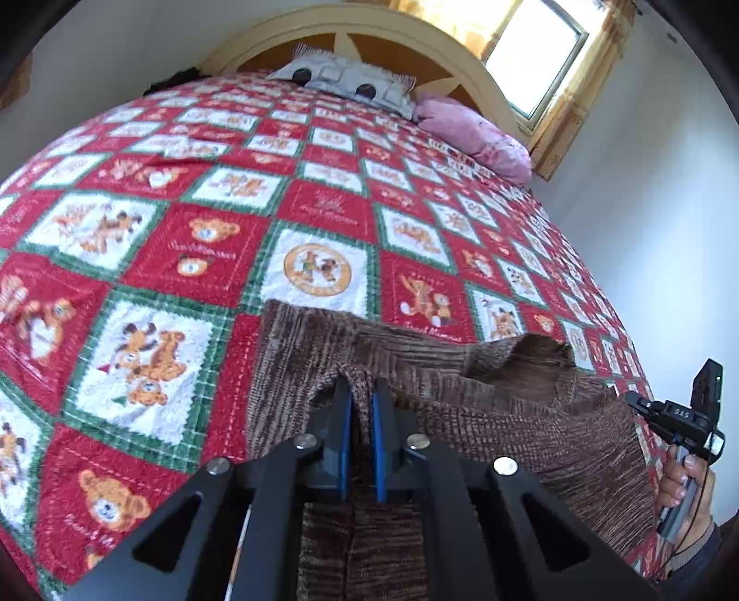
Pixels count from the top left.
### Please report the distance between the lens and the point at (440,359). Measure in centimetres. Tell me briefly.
The point at (440,359) lies at roughly 17.6 cm from the camera.

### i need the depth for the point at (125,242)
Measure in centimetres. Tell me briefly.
The camera is separated from the point at (125,242) by 15.3 cm.

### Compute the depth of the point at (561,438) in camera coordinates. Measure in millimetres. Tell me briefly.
The distance between the lens and the point at (561,438) is 167 mm.

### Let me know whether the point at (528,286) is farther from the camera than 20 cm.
Yes

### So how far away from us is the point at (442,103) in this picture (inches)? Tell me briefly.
The point at (442,103) has a depth from the camera of 37.8 in.

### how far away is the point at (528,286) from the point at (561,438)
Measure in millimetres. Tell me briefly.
The distance of the point at (561,438) from the point at (528,286) is about 253 mm.

